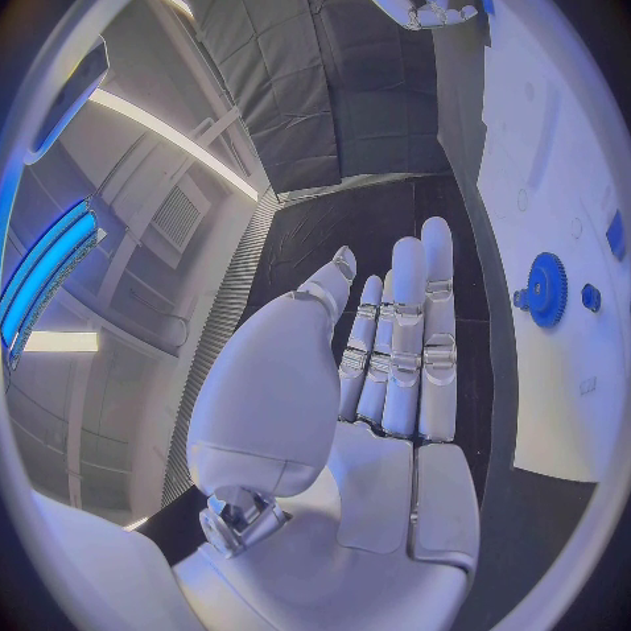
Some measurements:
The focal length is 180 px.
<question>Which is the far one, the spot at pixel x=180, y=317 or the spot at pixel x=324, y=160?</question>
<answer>the spot at pixel x=180, y=317</answer>
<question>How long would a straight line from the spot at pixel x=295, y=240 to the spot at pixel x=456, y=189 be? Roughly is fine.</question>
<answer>approx. 112 cm</answer>
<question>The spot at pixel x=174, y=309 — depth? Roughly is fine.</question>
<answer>approx. 136 cm</answer>
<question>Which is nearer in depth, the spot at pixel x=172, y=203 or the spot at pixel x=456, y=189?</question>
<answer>the spot at pixel x=456, y=189</answer>
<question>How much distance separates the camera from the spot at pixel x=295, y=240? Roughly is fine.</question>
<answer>approx. 116 cm</answer>
